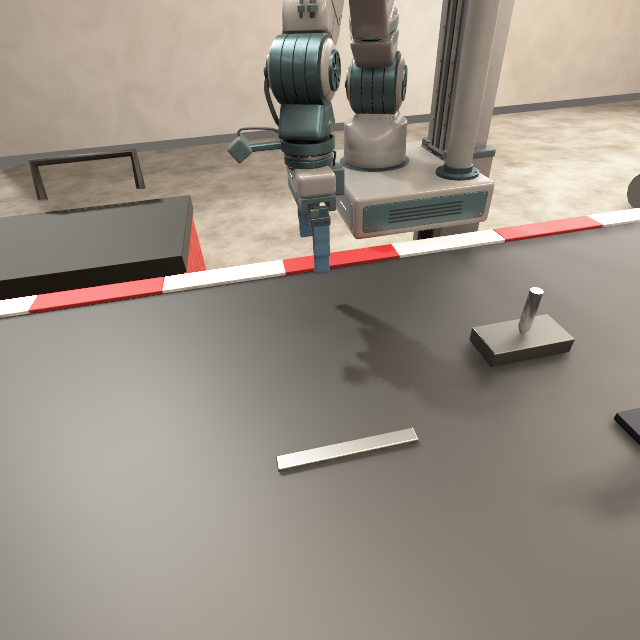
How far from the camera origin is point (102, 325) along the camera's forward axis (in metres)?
0.659

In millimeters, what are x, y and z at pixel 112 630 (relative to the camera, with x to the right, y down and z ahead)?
(-170, 255, 328)

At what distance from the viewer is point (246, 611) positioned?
33.4cm

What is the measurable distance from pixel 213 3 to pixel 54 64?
1906mm

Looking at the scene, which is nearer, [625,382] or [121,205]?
[625,382]

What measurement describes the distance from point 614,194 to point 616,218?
2.875 m

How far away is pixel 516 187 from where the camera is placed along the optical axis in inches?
130.19

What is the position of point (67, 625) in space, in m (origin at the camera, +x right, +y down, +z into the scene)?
(-0.210, 0.254, 0.333)

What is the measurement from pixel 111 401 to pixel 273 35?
546.4cm

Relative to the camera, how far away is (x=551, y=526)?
0.376 meters

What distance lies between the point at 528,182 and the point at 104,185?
3.868 m

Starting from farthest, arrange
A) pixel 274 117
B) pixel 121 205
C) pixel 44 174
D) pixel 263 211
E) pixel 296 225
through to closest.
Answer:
pixel 44 174
pixel 263 211
pixel 296 225
pixel 121 205
pixel 274 117

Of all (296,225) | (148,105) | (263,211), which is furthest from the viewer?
(148,105)

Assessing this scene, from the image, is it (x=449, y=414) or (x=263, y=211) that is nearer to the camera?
(x=449, y=414)

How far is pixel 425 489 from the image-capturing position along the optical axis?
1.347 ft

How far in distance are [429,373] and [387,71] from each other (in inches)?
24.55

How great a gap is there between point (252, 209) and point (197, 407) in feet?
9.517

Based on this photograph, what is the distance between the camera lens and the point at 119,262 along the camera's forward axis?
1.184 m

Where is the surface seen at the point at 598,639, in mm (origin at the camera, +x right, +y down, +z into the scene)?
(215, 247, 309)

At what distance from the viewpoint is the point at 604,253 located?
0.763 meters

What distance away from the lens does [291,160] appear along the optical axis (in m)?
0.503

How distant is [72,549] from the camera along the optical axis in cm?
38.0

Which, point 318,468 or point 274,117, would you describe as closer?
point 318,468
